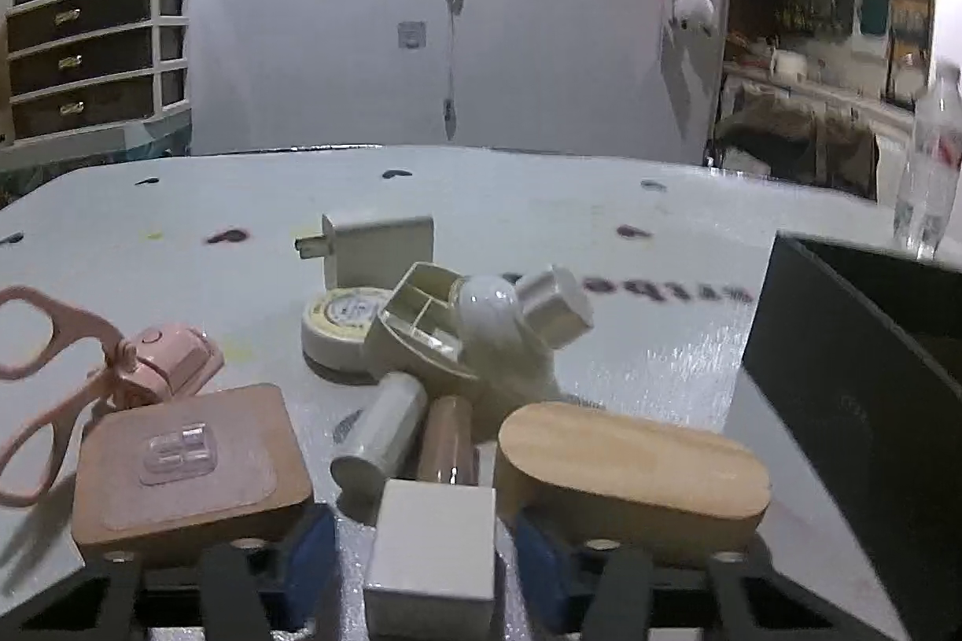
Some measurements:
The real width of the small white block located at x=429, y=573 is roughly 3.0 centimeters.
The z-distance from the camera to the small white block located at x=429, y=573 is 13.6 centimeters.
